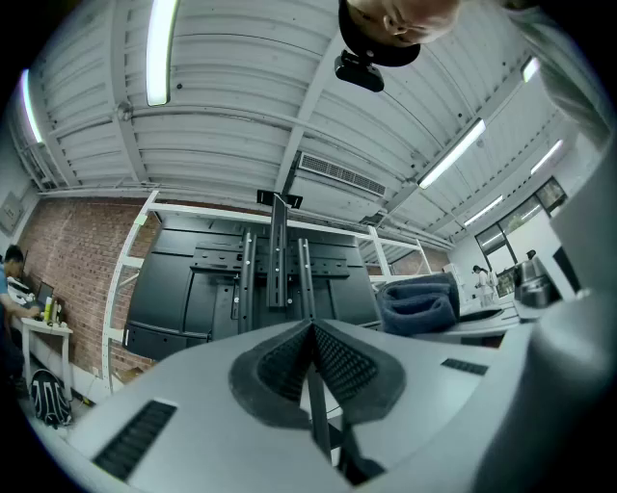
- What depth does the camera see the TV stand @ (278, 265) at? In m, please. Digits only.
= 0.56
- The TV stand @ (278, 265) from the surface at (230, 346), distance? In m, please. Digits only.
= 0.50
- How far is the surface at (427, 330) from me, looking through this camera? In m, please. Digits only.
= 0.08
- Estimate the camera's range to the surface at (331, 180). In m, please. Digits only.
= 1.64
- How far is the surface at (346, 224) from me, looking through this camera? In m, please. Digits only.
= 2.25
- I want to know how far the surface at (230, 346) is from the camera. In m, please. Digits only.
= 0.07
